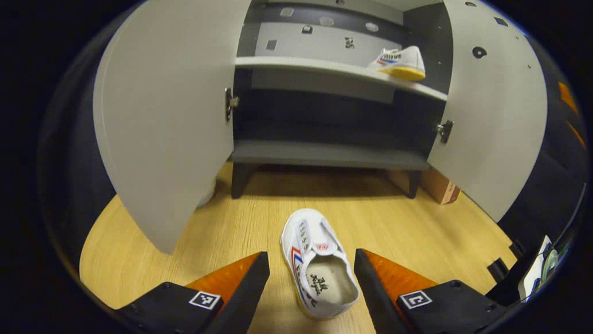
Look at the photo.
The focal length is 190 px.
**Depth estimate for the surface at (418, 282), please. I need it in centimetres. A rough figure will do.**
I'd estimate 7cm.

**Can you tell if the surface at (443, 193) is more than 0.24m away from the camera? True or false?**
True

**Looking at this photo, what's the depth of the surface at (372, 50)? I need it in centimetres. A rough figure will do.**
46cm.

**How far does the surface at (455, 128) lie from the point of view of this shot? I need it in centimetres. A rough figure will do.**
The depth is 28cm.

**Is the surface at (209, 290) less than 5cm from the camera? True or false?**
False

